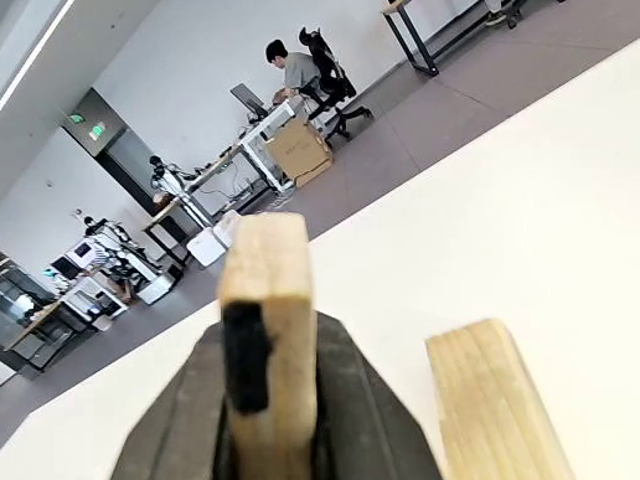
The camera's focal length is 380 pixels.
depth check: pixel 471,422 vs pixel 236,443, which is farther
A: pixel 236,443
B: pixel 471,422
B: pixel 471,422
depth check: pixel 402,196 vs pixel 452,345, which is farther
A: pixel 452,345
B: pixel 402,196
B: pixel 402,196
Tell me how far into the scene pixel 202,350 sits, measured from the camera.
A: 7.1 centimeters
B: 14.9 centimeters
A: 7.1 centimeters
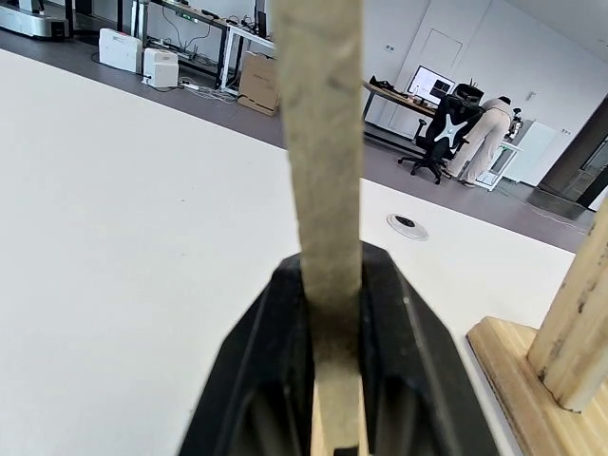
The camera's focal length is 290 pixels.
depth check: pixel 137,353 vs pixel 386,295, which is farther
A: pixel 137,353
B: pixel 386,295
A: pixel 137,353
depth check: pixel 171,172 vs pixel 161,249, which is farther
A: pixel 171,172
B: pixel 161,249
A: pixel 171,172
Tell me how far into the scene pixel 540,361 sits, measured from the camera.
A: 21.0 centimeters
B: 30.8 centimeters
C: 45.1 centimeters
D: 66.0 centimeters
A: 21.0 centimeters
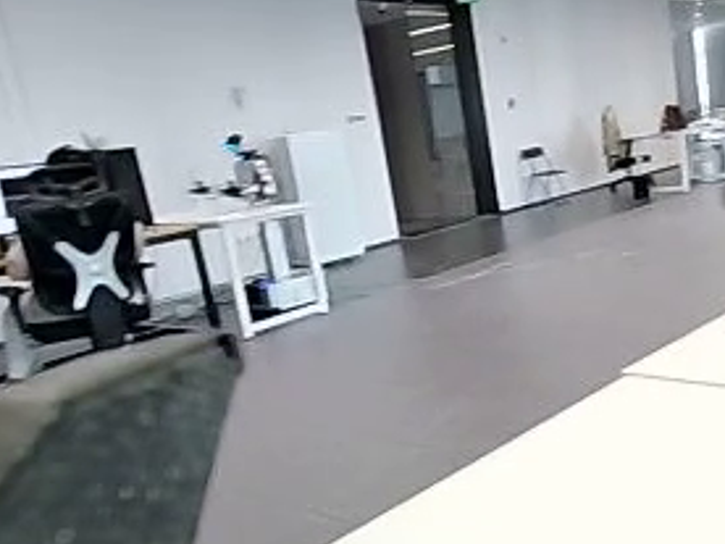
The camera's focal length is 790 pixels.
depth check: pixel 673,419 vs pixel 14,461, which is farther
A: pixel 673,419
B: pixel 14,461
A: pixel 673,419
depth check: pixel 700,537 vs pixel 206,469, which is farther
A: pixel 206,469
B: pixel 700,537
B: pixel 700,537
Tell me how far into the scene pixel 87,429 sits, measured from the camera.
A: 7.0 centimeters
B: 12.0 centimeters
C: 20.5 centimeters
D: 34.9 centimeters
A: 7.0 centimeters
